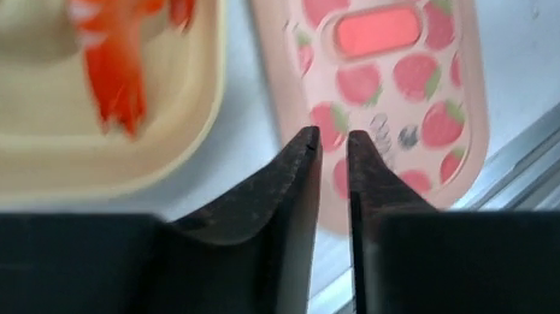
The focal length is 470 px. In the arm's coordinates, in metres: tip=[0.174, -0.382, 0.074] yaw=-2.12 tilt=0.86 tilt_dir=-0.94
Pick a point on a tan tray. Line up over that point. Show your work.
Tan tray: pixel (41, 148)
Going straight down, the gripper lands at: (283, 112)
Error right in the image ≈ -0.091 m
Error up in the image ≈ -0.009 m
Image right, in the arm's axes = (cos(yaw), sin(yaw)) = (cos(-2.12), sin(-2.12)) = (-0.522, -0.853)
Image up, in the arm's axes = (-sin(yaw), cos(yaw)) = (0.853, -0.522)
Move = error right × image right + error up × image up = -0.091 × (-0.522, -0.853) + (-0.009) × (0.853, -0.522) = (0.040, 0.082) m
Goal = tip + move = (0.174, -0.382) + (0.040, 0.082) = (0.214, -0.300) m
Length of the move = √(0.040² + 0.082²) = 0.091 m
Lined up already (within 0.02 m)? 0.091 ≥ 0.02, so no
